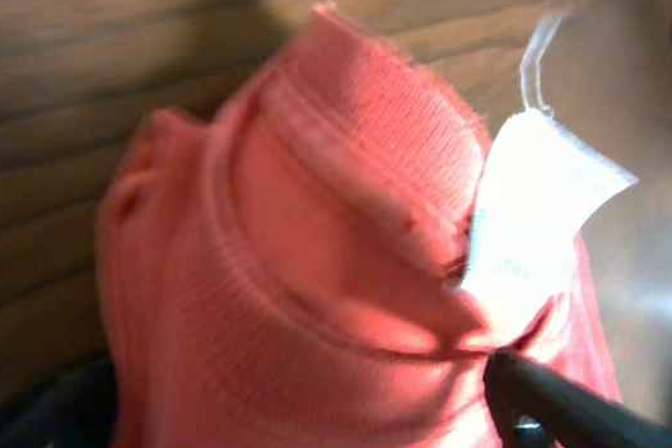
In the wrist image, what vertical offset does the fabric at pixel <302, 343> have from the end effector's pointing axis? Answer: About 0.014 metres up.
